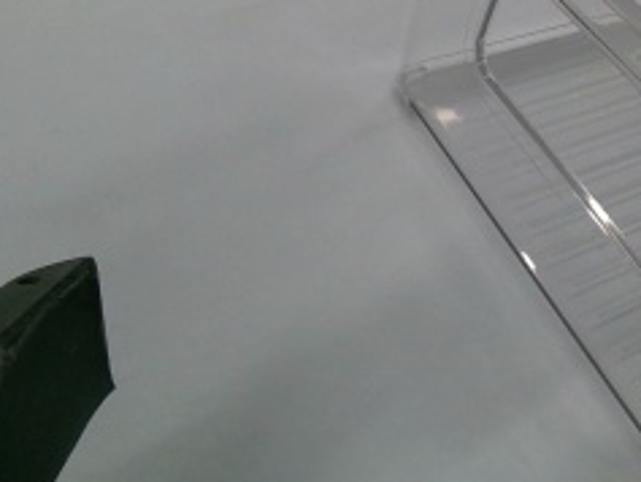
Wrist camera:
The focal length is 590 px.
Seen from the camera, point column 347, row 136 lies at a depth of 184 millimeters.
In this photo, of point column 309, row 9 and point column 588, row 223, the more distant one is point column 309, row 9.
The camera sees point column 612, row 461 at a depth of 142 millimeters.
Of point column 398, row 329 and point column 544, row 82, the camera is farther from point column 544, row 82.
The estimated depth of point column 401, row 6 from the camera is 219 millimeters.
